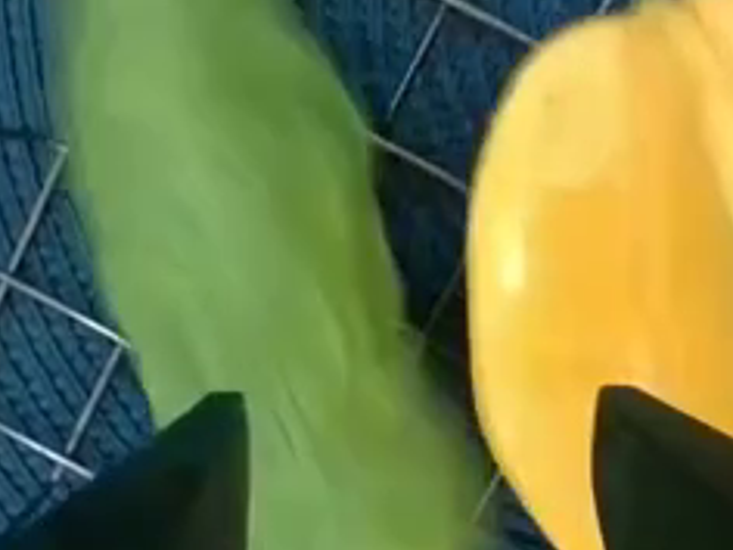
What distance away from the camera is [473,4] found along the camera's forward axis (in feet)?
0.589

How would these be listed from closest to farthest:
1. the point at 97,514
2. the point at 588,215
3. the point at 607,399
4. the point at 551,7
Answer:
the point at 97,514 → the point at 607,399 → the point at 588,215 → the point at 551,7

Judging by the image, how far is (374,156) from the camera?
184 millimetres

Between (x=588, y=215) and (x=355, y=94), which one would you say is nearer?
(x=588, y=215)

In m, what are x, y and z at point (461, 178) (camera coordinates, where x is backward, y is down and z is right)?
(-0.183, -0.017, 0.017)

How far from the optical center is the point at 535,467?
146 millimetres

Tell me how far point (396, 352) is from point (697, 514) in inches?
3.07

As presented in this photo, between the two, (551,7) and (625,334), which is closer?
(625,334)

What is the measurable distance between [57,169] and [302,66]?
61mm

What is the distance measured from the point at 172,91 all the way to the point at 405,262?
0.060 m

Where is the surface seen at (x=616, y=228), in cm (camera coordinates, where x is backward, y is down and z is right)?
(-14.1, -0.7, 3.5)

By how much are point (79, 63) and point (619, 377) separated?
0.308 ft

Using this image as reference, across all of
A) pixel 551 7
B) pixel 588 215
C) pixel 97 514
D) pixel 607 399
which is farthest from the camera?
pixel 551 7

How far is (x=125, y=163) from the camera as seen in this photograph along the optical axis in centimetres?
15.1

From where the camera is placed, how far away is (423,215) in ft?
0.608

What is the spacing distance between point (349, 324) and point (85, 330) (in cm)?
7.0

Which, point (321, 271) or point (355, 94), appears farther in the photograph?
point (355, 94)

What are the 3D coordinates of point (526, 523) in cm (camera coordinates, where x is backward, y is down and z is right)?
(-19.7, 4.8, 3.1)

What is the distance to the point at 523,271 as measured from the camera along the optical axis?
14.4cm

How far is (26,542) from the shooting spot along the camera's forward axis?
7.1cm

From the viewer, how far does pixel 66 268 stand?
19.5 cm

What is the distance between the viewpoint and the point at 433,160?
184 millimetres

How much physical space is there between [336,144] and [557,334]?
45mm
